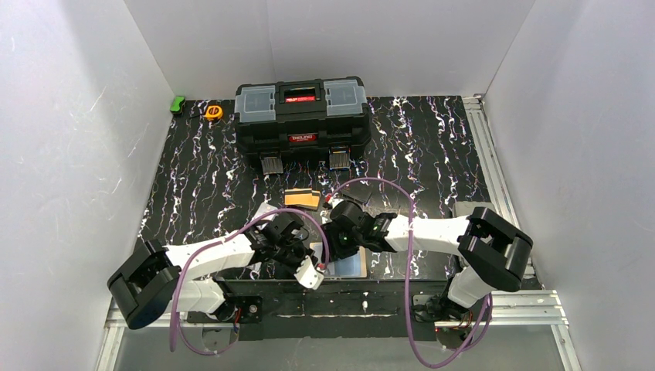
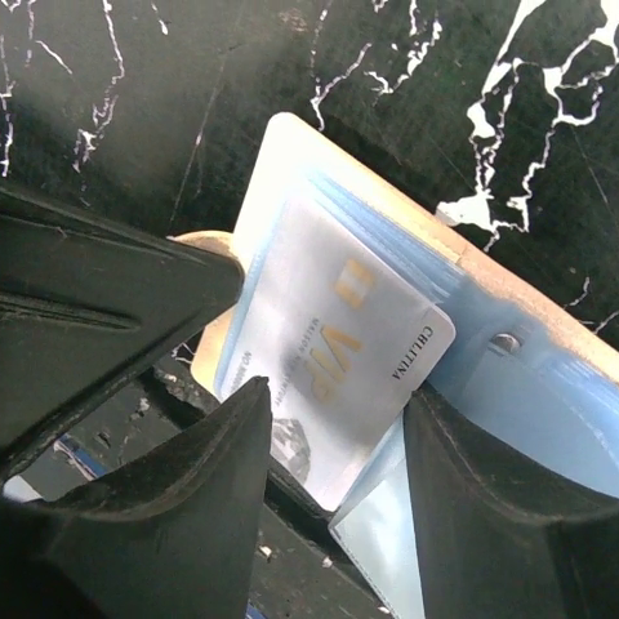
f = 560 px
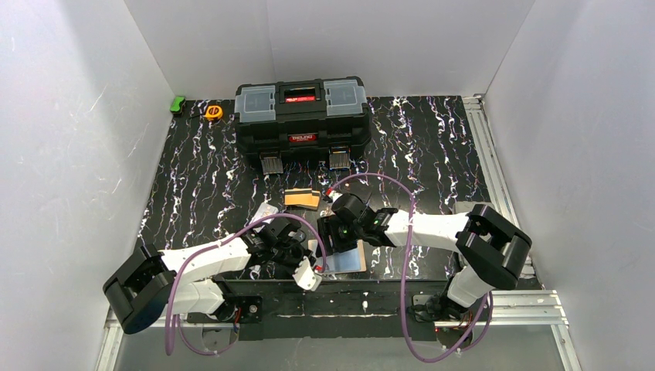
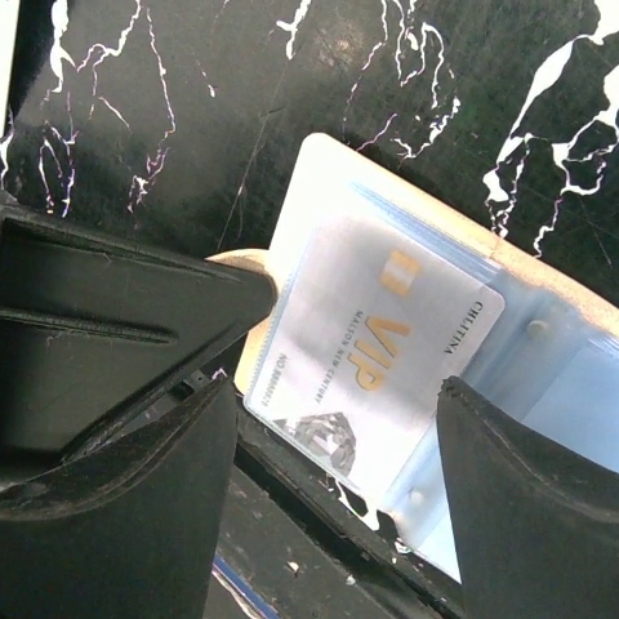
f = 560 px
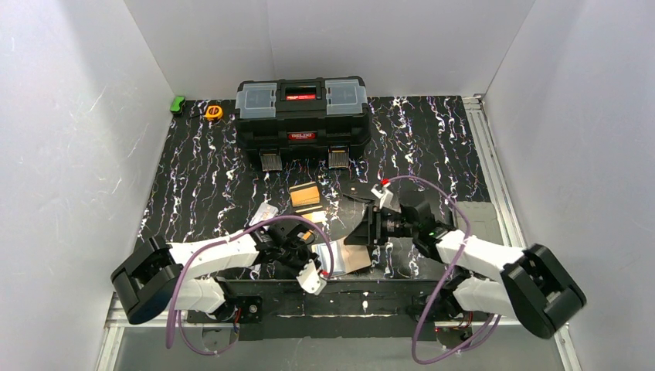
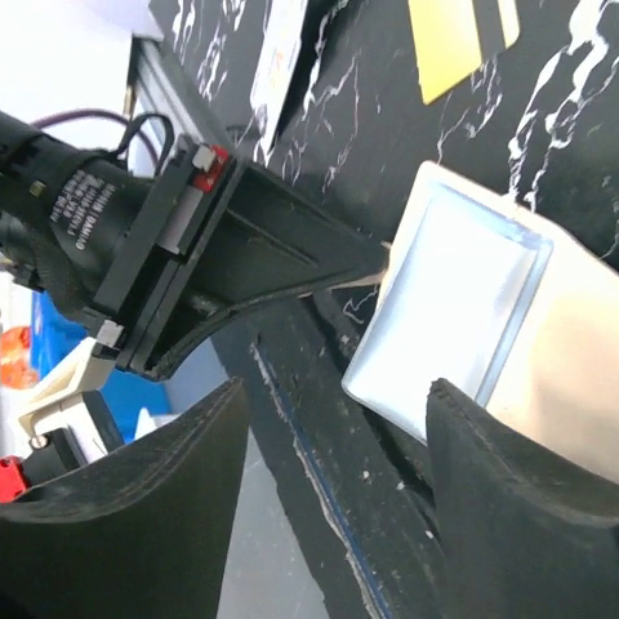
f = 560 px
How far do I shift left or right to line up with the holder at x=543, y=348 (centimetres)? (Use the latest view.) Right by 7.0 cm.
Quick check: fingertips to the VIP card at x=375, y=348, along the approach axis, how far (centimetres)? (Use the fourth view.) Around 1.5 cm.
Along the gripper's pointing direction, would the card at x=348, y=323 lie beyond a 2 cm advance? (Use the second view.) No.
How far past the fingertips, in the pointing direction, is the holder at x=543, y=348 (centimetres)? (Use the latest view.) Around 3.0 cm.
